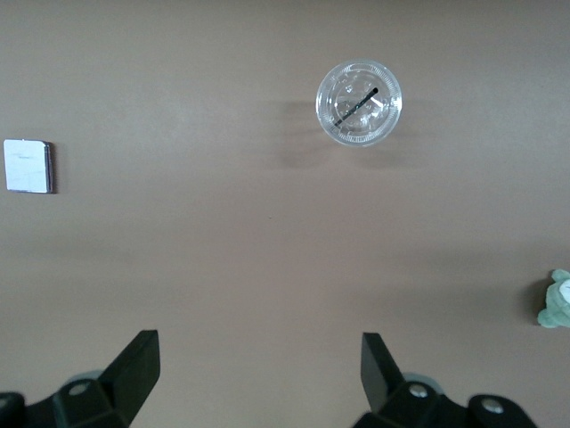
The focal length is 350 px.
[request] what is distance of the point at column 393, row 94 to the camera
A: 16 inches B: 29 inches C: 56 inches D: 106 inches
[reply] A
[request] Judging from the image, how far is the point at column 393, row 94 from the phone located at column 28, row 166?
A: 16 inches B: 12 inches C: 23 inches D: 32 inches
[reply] C
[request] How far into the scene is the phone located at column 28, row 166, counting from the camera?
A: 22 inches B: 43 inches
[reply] A
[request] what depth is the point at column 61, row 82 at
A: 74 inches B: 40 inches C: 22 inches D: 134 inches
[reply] C
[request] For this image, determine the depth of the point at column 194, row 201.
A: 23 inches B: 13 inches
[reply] A
